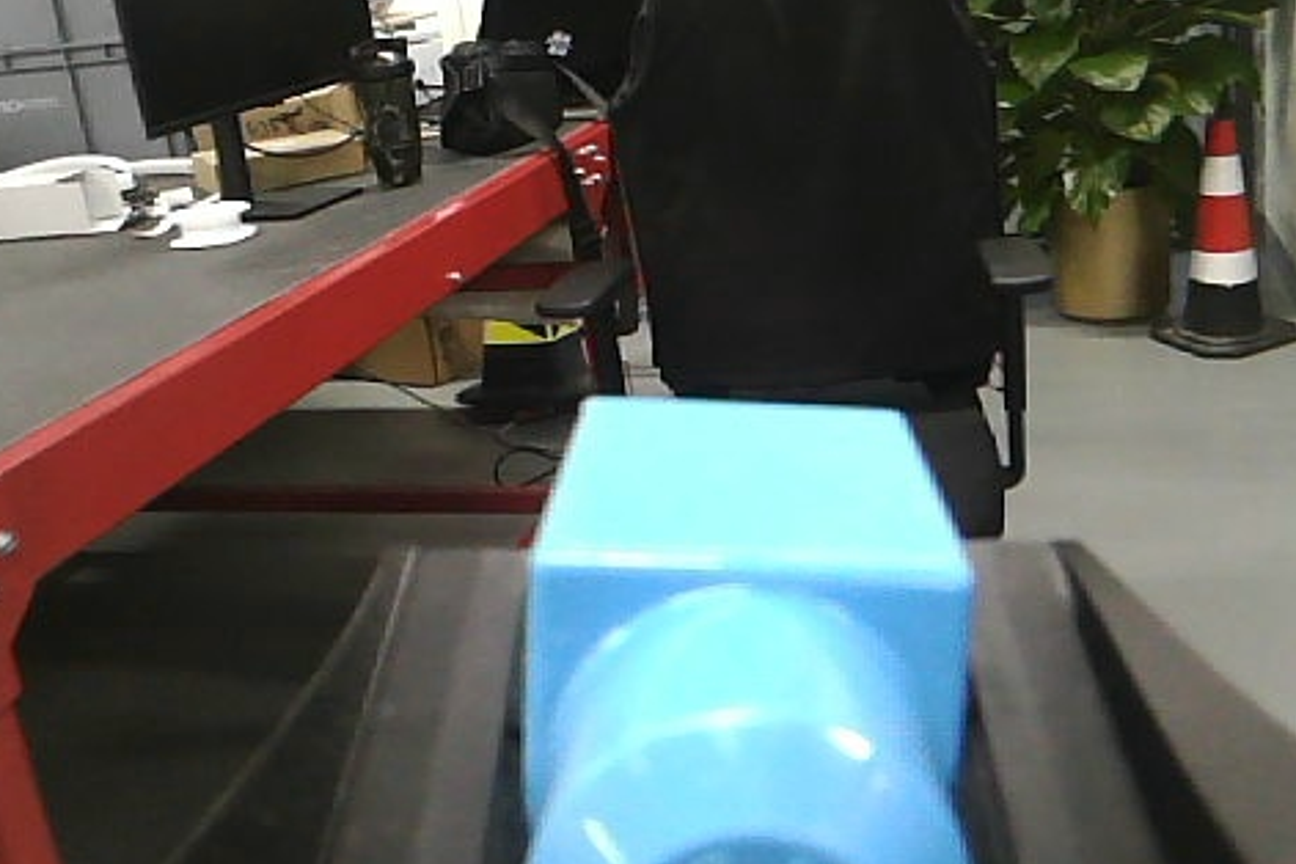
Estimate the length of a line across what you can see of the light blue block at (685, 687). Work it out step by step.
Actual span ≈ 2.9 cm
Edge pixels: (524, 687), (967, 687)
Apparent span = 967 - 524 = 443 px
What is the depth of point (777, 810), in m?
0.076
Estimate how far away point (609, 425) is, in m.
0.109
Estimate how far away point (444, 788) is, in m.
0.084
